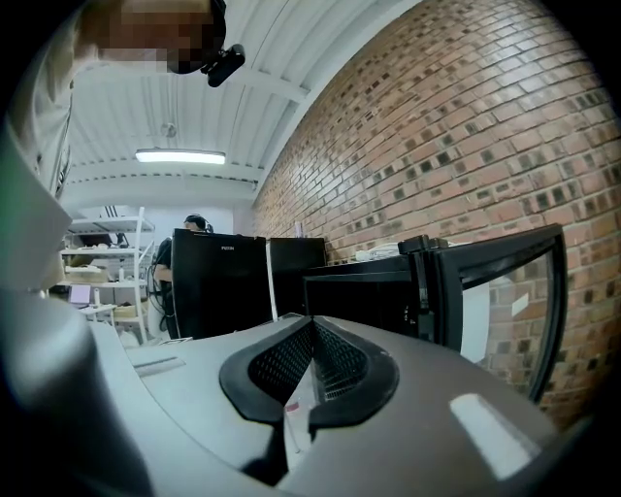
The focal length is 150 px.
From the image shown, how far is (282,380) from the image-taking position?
0.069m

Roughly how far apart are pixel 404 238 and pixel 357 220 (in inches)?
10.07

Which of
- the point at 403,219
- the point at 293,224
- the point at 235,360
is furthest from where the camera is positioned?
the point at 293,224

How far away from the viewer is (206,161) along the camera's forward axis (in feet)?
4.981

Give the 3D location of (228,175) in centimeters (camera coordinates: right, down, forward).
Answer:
(-163.4, -137.2, 248.4)

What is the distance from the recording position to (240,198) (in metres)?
2.725

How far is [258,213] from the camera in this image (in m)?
2.495

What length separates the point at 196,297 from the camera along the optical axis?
16.66 inches

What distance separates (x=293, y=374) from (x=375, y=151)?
0.805 m

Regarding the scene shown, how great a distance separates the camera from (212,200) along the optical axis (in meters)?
2.523

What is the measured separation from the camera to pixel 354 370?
0.064 metres

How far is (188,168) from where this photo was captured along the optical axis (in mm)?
2002

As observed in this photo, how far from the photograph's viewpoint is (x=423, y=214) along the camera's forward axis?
45.1cm

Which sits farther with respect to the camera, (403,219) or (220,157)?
(220,157)

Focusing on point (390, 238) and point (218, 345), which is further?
point (390, 238)

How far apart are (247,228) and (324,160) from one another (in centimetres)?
240.1

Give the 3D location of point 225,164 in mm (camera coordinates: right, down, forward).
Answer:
(-1544, -1444, 2204)

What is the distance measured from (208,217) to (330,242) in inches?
106.83

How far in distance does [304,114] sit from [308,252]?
136.8 centimetres

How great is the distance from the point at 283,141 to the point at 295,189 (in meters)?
0.822

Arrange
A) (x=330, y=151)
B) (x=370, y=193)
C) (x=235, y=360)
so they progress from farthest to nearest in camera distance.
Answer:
(x=330, y=151) > (x=370, y=193) > (x=235, y=360)

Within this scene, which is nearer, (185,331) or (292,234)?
(185,331)

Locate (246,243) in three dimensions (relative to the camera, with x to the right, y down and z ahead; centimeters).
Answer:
(-29.1, -0.9, 62.3)
